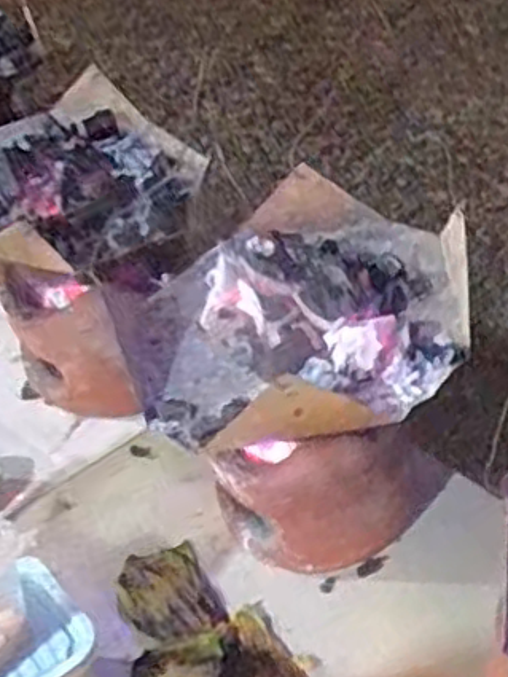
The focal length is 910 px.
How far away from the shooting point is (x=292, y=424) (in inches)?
23.85

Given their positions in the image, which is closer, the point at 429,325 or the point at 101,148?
the point at 429,325

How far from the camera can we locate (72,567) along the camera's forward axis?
823 millimetres

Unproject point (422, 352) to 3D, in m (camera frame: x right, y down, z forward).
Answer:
(0.128, 0.012, 0.684)

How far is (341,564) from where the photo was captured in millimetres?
792

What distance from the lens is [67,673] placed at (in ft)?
2.058

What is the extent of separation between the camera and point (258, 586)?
796 mm

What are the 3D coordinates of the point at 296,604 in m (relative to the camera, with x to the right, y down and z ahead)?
(0.038, 0.235, 0.783)

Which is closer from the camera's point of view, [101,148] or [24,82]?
[101,148]

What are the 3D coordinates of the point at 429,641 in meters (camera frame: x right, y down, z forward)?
(0.149, 0.258, 0.743)

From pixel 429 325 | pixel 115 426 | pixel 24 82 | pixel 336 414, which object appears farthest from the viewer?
pixel 24 82

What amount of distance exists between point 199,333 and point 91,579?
10.10 inches

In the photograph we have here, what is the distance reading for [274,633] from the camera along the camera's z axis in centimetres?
75.0

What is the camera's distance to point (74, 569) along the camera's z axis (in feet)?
2.690

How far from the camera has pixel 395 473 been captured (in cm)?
75.0

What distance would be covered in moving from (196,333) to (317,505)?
171mm

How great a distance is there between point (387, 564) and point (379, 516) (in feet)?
0.197

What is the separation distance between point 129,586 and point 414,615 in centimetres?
25.2

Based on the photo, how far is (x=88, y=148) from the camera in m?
0.877

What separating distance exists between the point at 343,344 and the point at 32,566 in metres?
0.282

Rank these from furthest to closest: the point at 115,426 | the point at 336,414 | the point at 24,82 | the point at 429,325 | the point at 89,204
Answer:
the point at 24,82, the point at 115,426, the point at 89,204, the point at 429,325, the point at 336,414

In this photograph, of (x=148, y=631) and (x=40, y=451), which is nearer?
(x=148, y=631)

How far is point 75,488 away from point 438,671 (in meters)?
0.393
